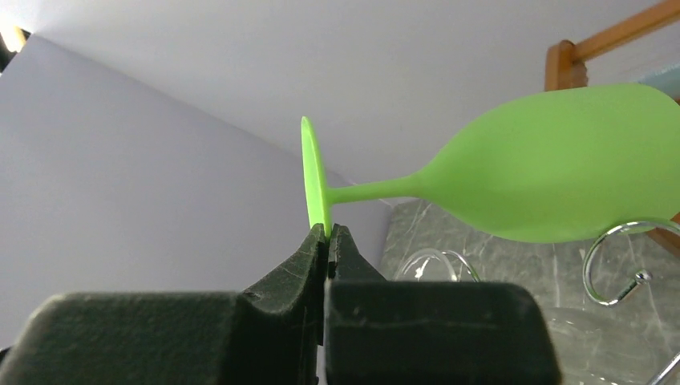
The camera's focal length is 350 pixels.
Out of pixel (x=352, y=269) and pixel (x=88, y=312), which one is the farther away?
Looks like pixel (x=352, y=269).
At what distance from the camera does pixel (x=414, y=45) appear? No need to be exact.
Roughly 18 inches.
Which is nearer to the camera, would you say: pixel (x=229, y=309) or pixel (x=492, y=100)?
Pixel (x=229, y=309) is in front.
